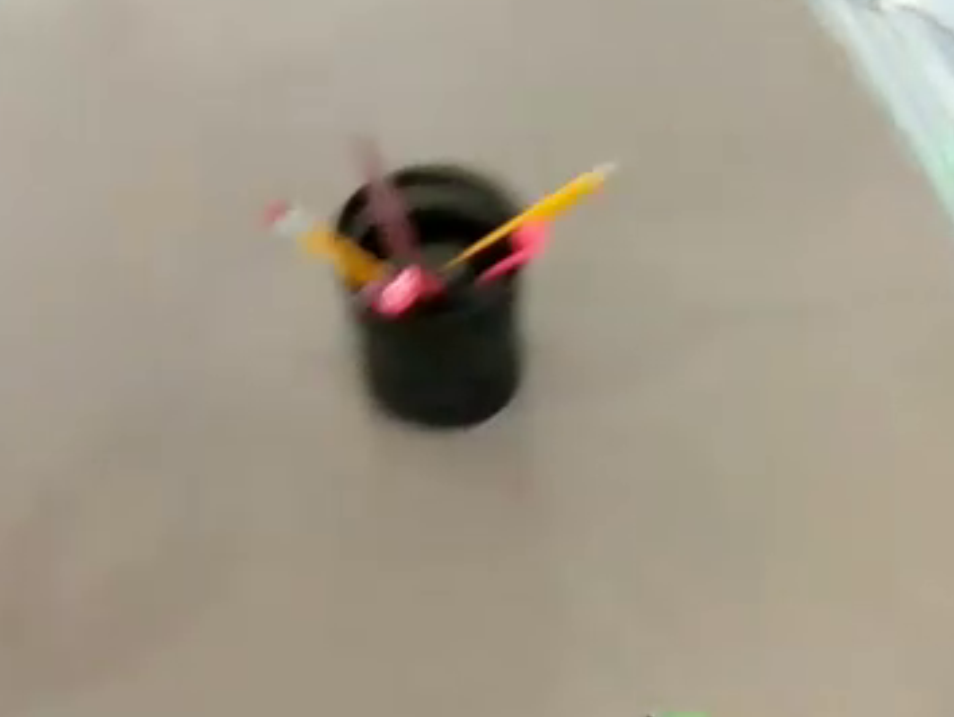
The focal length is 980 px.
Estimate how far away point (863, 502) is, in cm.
43.3
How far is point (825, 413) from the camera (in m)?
0.454
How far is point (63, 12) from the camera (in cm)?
64.3
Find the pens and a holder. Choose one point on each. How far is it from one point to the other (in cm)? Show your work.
Pens: at (400, 295), depth ~ 37.3 cm
Holder: at (440, 338), depth ~ 39.9 cm
Difference in the image plane ~ 2.1 cm
Depth difference = 39.9 - 37.3 = 2.6 cm
Straight-line distance = sqrt(difference in the image plane**2 + depth difference**2) = sqrt(2.1**2 + 2.6**2) = 3.3 cm
